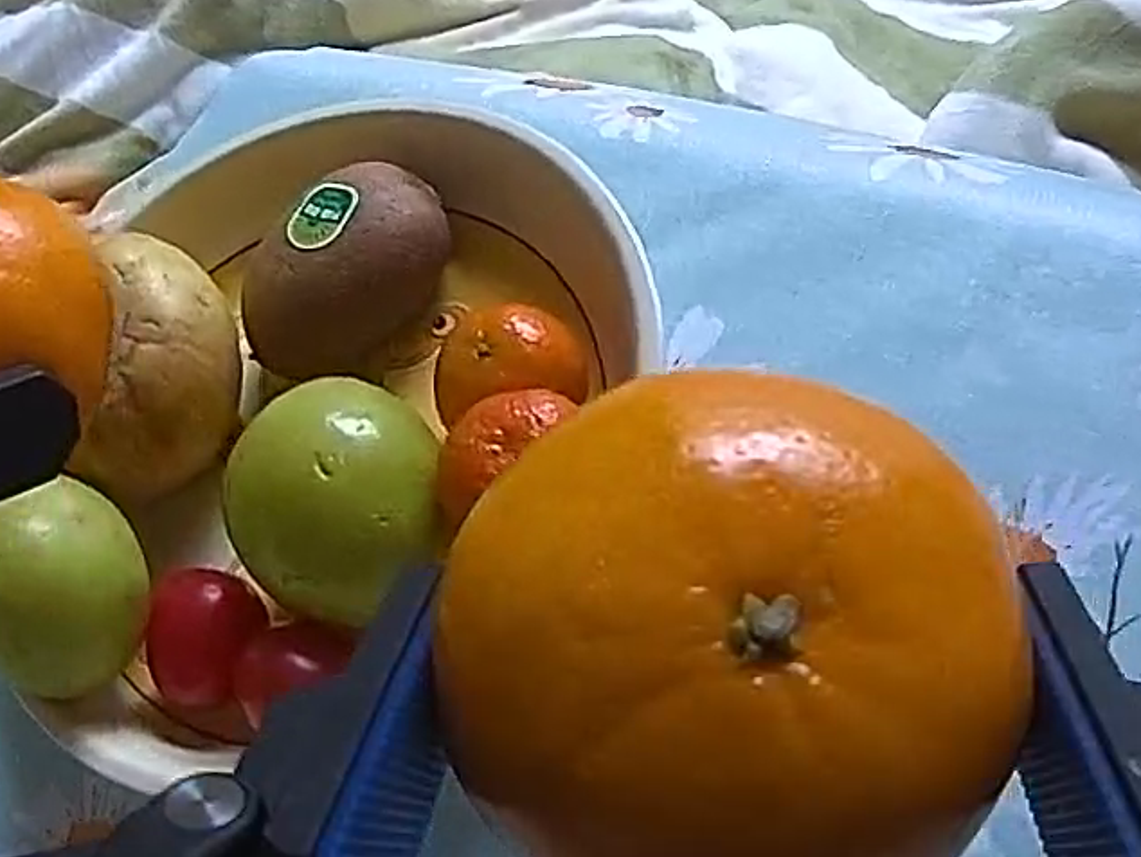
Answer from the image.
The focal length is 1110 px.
(1) If this photo were rotated 180 degrees, which side would the kiwi be on, left or right?
Solution: right
(2) For someone looking through this camera's viewfinder, is the kiwi on their left or right?
Solution: left
